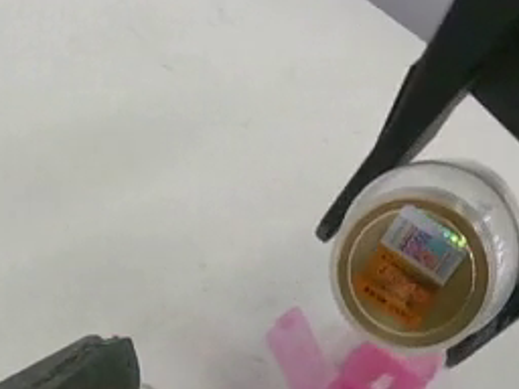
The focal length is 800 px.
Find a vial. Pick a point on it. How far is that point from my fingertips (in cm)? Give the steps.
Where the fingertips would meet: at (362, 355), depth ≈ 14.9 cm
Vial: at (426, 260), depth ≈ 18.6 cm
Ahead = object depth − fingertip depth = 18.6 − 14.9 = 3.7 cm
Right of the fingertips ≈ 1.5 cm
Down from the fingertips ≈ -1.8 cm
Distance = √(ahead² + right² + down²) = √(3.7² + 1.5² + (-1.8)²) = 4.4 cm
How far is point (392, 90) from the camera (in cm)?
64.5
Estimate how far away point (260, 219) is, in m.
0.457
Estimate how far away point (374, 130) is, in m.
0.584
